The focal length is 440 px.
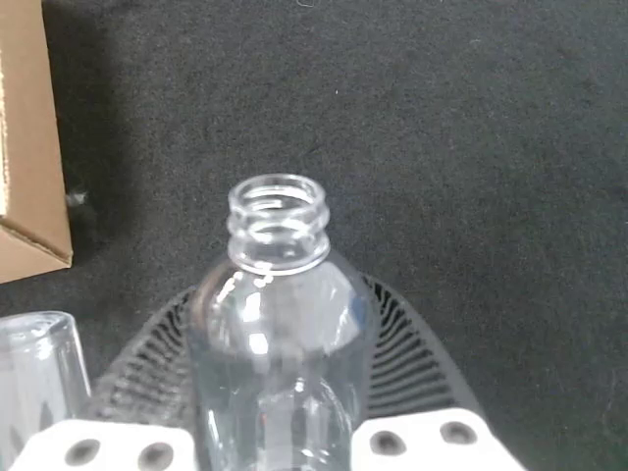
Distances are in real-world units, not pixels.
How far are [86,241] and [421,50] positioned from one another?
198 mm

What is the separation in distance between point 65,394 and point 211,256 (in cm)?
7.7

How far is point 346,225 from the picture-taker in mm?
211

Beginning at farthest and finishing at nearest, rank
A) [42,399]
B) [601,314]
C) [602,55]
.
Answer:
[602,55], [601,314], [42,399]

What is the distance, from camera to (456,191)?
219 mm

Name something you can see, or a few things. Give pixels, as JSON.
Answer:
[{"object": "clear bottle", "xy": [277, 314]}]

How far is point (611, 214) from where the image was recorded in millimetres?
217

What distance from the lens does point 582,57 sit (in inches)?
9.73

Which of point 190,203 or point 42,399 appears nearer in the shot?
point 42,399

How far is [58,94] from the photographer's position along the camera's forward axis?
228 millimetres

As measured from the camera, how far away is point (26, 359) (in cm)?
16.6

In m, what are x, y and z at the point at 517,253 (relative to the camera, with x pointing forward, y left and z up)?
(0.209, -0.098, -0.010)

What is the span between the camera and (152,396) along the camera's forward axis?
0.295 feet

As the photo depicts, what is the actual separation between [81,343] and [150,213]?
0.06 meters

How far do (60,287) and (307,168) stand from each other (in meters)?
0.12

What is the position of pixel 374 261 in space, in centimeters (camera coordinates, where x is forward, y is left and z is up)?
(20.6, -3.1, -1.4)

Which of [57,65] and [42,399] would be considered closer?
[42,399]

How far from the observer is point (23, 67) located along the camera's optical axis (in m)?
0.19
